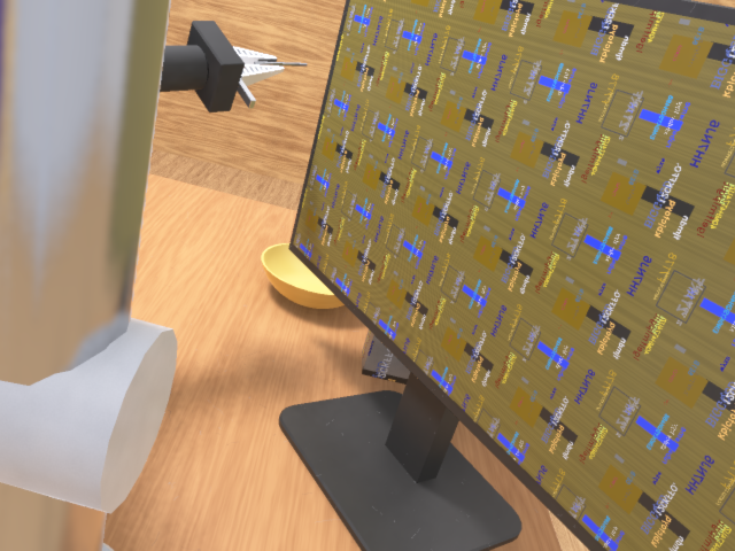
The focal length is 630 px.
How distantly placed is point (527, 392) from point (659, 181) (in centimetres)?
17.9

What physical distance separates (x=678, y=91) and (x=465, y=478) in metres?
0.41

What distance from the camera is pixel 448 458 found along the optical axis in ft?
2.13

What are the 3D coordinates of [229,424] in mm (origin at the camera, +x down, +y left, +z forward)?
(148, 138, 620)

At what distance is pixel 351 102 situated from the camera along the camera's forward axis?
0.65 m

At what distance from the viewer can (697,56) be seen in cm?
37.4

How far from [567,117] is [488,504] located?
36.6cm

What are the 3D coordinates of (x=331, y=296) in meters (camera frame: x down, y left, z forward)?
(0.028, 0.049, 0.837)

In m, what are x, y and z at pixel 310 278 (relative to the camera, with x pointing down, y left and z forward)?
(0.005, 0.088, 0.958)

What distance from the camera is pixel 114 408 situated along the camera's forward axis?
0.876ft

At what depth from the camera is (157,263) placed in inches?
34.77

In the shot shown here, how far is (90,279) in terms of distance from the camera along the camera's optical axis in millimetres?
257

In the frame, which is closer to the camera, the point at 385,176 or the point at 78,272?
the point at 78,272

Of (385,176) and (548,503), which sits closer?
(548,503)

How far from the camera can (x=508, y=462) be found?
498 mm

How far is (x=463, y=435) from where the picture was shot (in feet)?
2.33

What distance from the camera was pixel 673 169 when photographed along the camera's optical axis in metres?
0.39

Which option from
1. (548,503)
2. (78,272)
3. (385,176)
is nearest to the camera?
(78,272)

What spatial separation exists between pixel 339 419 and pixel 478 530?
0.576 feet

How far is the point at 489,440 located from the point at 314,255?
1.010 ft

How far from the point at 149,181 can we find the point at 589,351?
948mm

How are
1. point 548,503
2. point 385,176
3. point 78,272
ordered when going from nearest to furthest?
point 78,272 → point 548,503 → point 385,176
